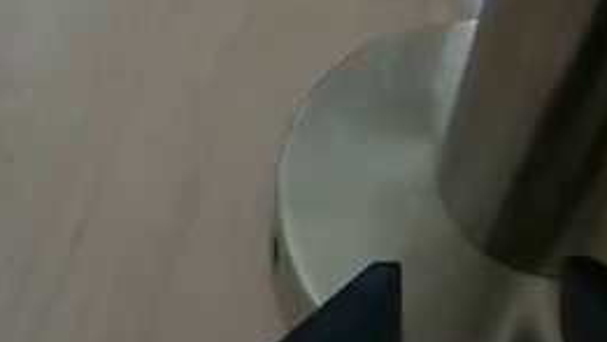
From this vantage point, how far off is point (56, 203)? Tell me briefly.
15.1 cm or so.
From where the camera sits, does point (119, 70) lie nearer than point (540, 252)?
no
Depth reading at point (459, 110)? Tell me briefly.
About 11.3 cm from the camera.
Tell me the distance from the camera to point (26, 61). Tell me briefly.
17.6 cm.
Give me the depth of point (384, 250). Tell me briefly.
12.0 cm.
